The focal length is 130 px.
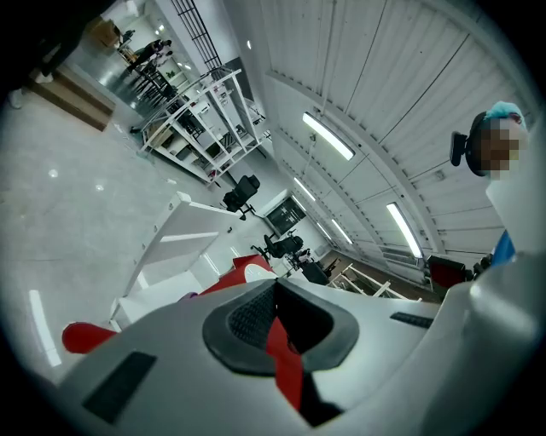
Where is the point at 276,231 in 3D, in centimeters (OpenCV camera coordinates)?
(15.6, 45.1, 407.1)

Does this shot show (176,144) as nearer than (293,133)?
Yes

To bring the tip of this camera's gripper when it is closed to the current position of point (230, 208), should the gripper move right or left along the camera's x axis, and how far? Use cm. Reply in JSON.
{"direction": "left", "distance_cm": 75.2}

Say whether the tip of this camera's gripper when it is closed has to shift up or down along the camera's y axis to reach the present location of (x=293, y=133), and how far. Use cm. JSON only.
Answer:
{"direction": "up", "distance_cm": 234.2}

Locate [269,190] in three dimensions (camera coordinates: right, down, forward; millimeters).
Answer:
(-94, -911, 4295)

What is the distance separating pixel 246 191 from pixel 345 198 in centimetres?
247.6

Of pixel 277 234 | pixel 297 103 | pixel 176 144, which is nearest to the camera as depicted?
pixel 176 144

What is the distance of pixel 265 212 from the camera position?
4317 mm

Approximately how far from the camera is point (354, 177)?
2381 millimetres

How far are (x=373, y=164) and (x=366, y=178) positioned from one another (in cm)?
39.2

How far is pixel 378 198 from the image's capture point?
2.115 metres

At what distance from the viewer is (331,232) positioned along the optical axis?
4.162 meters

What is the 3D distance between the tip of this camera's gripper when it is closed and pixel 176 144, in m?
2.532

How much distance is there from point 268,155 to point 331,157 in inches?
97.21

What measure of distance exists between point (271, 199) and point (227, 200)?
2179 mm

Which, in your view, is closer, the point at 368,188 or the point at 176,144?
the point at 176,144

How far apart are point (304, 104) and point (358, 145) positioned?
1313mm

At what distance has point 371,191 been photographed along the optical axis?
2.169 metres

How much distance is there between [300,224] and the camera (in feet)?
13.842

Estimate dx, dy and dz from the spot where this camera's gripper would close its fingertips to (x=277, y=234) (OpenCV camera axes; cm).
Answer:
(17.6, 50.8, 396.1)

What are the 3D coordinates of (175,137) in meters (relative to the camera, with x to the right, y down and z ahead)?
(-1.590, -1.317, 1.623)

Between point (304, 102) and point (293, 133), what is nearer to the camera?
point (304, 102)

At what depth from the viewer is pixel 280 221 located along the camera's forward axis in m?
4.111

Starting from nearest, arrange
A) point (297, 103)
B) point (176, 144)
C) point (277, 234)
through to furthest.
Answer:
point (176, 144)
point (297, 103)
point (277, 234)

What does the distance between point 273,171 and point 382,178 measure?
331.7 centimetres

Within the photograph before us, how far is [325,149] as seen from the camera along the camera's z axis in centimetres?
255.4

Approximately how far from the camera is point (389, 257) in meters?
2.576
